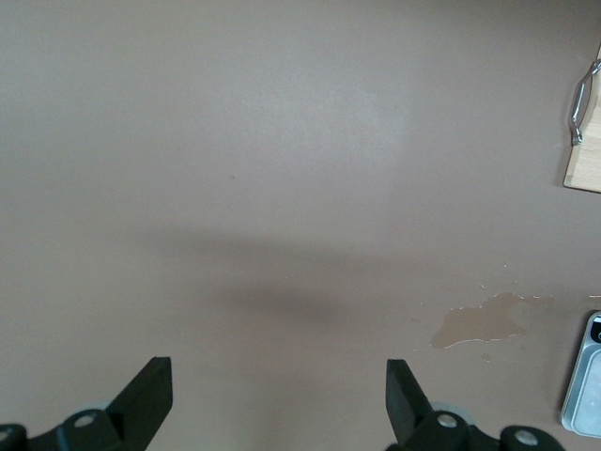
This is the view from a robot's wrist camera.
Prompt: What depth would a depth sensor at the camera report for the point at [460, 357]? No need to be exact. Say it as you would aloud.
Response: twenty-three inches

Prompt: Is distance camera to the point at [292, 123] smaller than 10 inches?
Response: no

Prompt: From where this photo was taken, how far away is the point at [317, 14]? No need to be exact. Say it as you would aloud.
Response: twenty inches

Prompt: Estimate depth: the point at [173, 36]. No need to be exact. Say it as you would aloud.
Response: twenty inches

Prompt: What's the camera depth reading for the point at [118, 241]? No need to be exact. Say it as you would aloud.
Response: twenty-one inches

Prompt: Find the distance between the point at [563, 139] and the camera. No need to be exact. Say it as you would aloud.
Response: twenty-one inches

